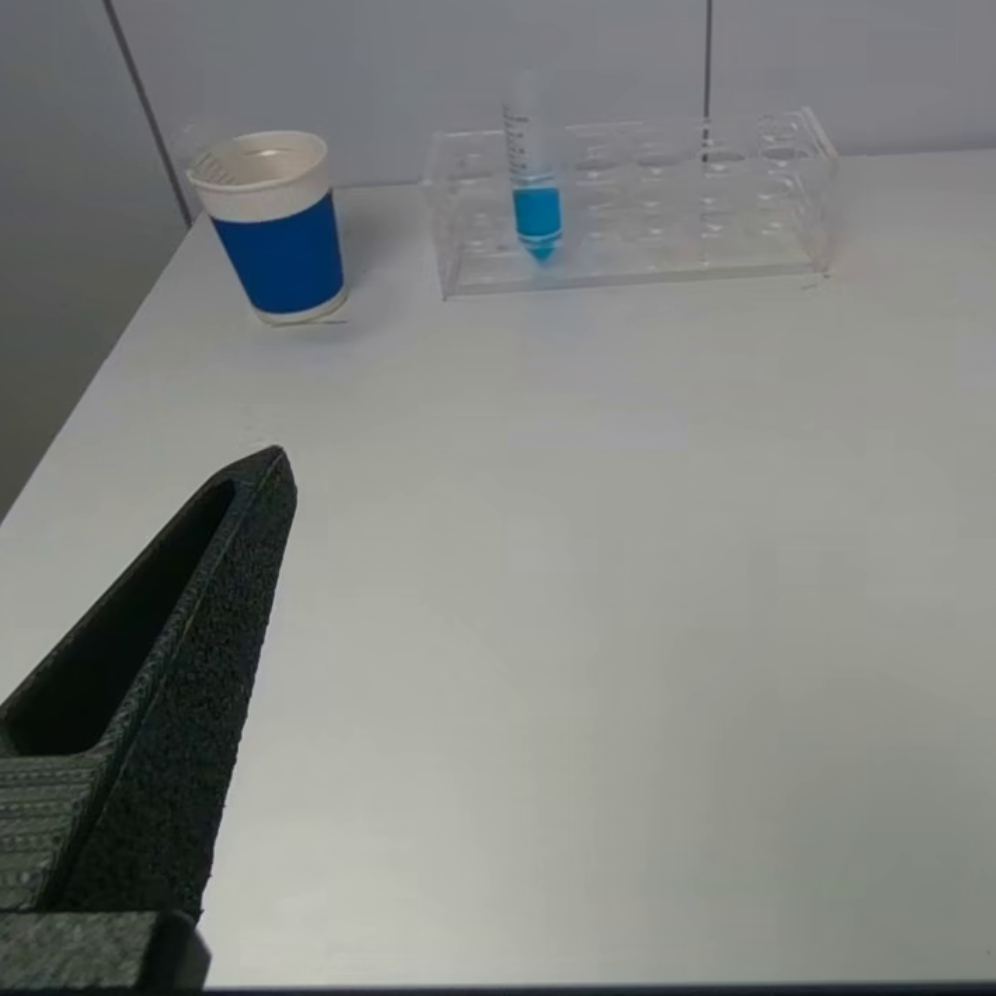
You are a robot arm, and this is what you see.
<question>If this photo were rotated a quarter turn clockwise, would the blue-and-white paper cup at (x=257, y=173) end up below or above the emptied test tube at (x=525, y=135)?</question>
<answer>Above.</answer>
<question>Tap the blue-and-white paper cup at (x=257, y=173) on its side nearest the emptied test tube at (x=525, y=135). Does it scoot right or left as the camera sees it?</question>
<answer>Left.</answer>
